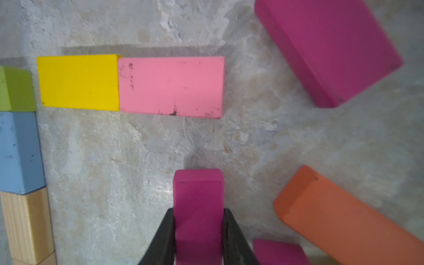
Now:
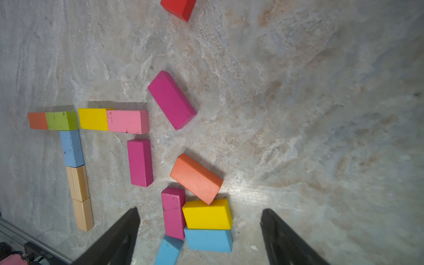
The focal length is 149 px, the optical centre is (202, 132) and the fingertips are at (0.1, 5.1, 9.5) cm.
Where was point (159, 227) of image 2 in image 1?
out of view
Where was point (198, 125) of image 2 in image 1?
[369, 99]
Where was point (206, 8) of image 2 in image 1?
out of view
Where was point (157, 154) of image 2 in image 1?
[237, 166]
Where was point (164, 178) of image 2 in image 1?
[248, 220]
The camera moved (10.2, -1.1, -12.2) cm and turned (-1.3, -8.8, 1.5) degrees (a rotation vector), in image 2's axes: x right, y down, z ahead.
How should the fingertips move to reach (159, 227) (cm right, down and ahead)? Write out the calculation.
Match in image 1: out of view, so can't triangulate
Depth by eye ≈ 23.2 cm
Right of the camera ≈ -6.8 cm
Down from the camera ≈ 13.9 cm
From the fingertips = (right, down, depth) − fingertips = (-6.8, 13.9, 23.2) − (0.1, 5.1, 9.5) = (-6.9, 8.8, 13.7) cm
Is that point where the fingertips would close? no
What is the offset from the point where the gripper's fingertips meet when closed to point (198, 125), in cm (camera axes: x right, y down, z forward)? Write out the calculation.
Match in image 1: (369, 99)
Lens distortion: small
With the camera's turn undone = (369, 99) rotated by (1.3, 8.8, -1.5) degrees = (432, 82)
Parallax in x = 432 − 198 = 234 px
Pixels from centre = 432 − 202 = 230 px
Depth = (focal length × move right − pixels from centre × move ahead) / parallax = (149 × 10.2 − 230 × (-12.2)) / 234 = (1519.8 − (-2806)) / 234 = 4325.8 / 234 = 18.5 cm
Right of the camera = (x − centre x) × depth / focal length = (198 − 202) × 18.5 / 149 = -0.5 cm
Down from the camera = (y − centre y) × depth / focal length = (125 − 132) × 18.5 / 149 = -0.9 cm
From the fingertips = (right, down, depth) − fingertips = (-0.5, -0.9, 18.5) − (0.1, 5.1, 9.5) = (-0.6, -6.0, 9.0) cm
Is that point where the fingertips would close? no
